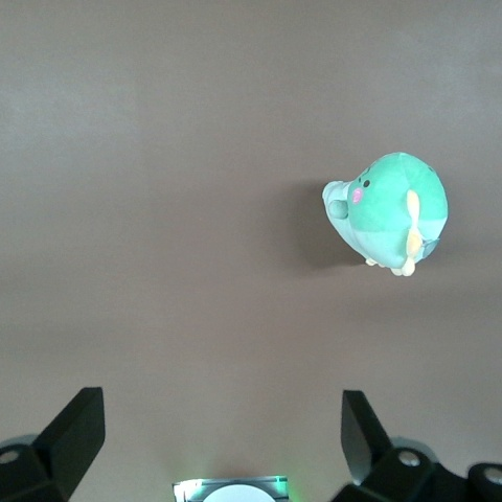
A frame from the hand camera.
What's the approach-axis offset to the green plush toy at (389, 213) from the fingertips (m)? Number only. 0.257
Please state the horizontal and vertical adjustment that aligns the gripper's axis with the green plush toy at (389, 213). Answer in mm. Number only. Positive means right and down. 152, -70
